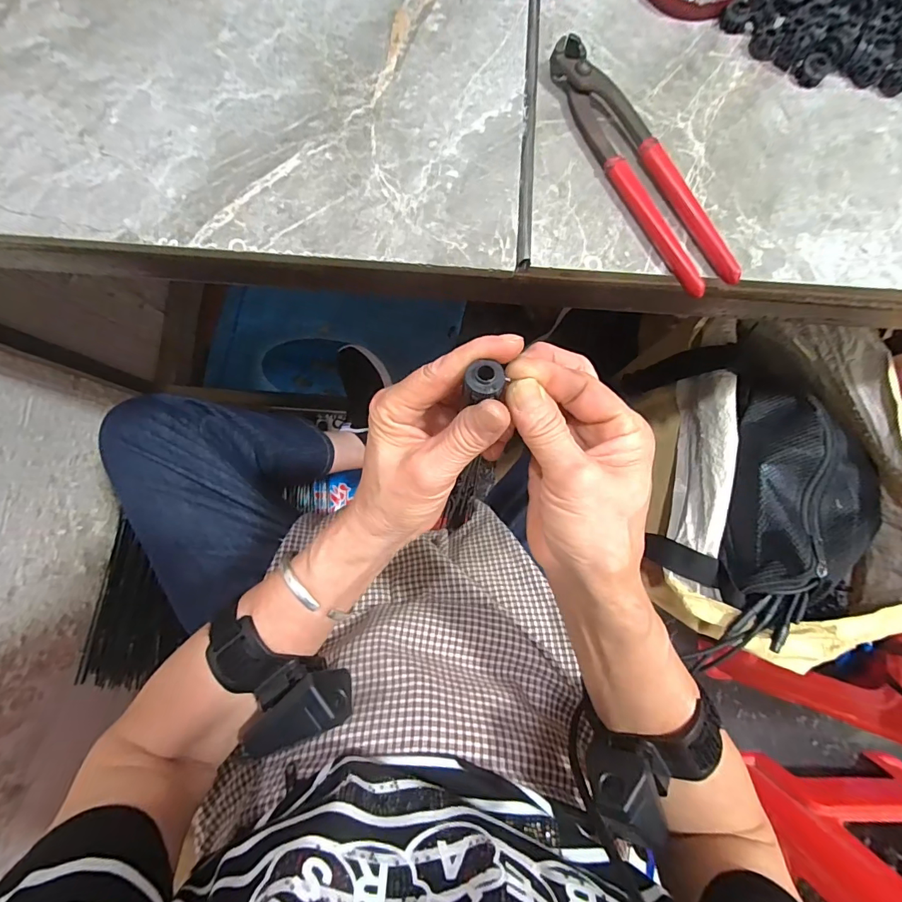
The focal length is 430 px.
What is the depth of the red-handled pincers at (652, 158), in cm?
29.8
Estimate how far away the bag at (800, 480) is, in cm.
46.5
